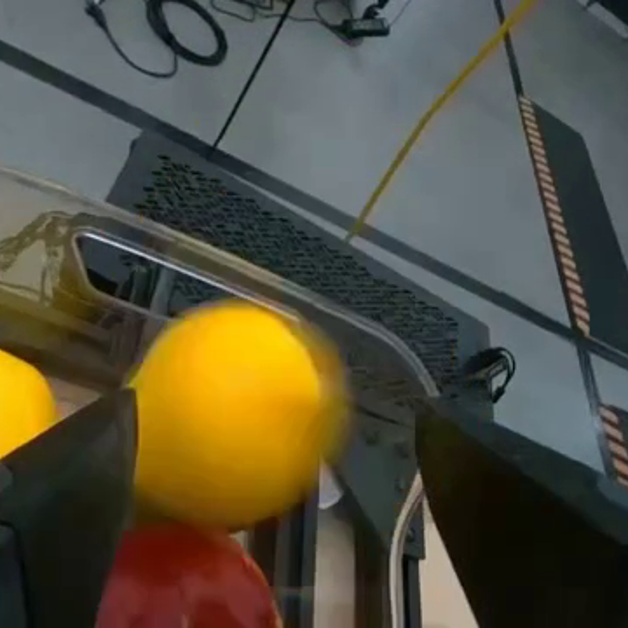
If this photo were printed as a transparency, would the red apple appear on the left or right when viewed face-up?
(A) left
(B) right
(A) left
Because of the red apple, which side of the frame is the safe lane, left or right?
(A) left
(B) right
(B) right
